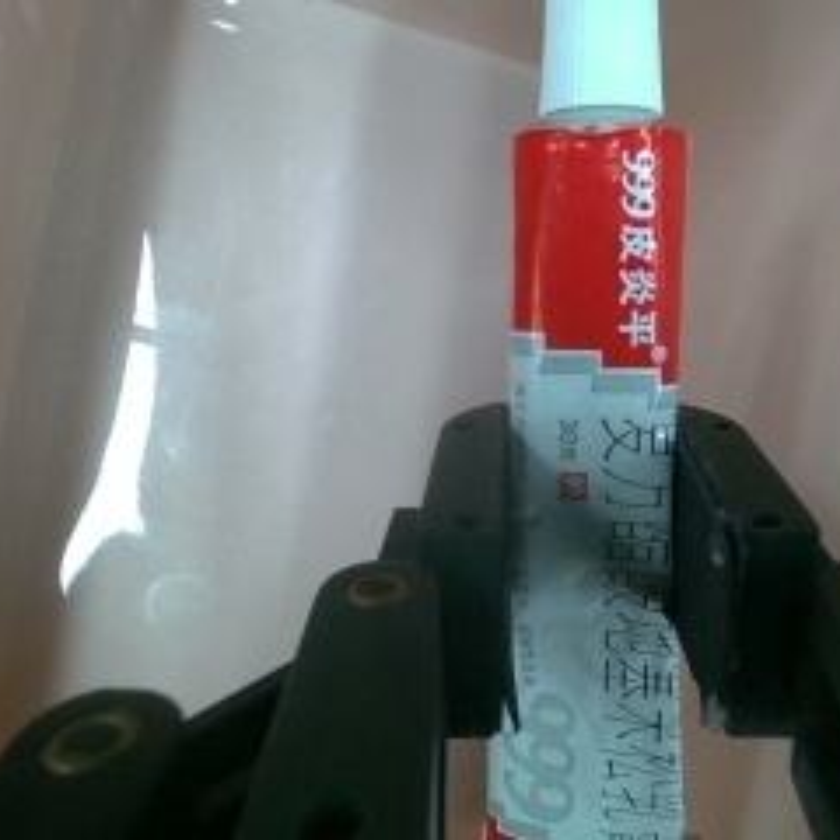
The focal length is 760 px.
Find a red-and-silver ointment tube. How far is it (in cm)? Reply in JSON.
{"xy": [589, 761], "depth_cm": 9.6}
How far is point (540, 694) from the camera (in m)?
0.096
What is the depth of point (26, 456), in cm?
17.8
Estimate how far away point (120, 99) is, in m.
0.176
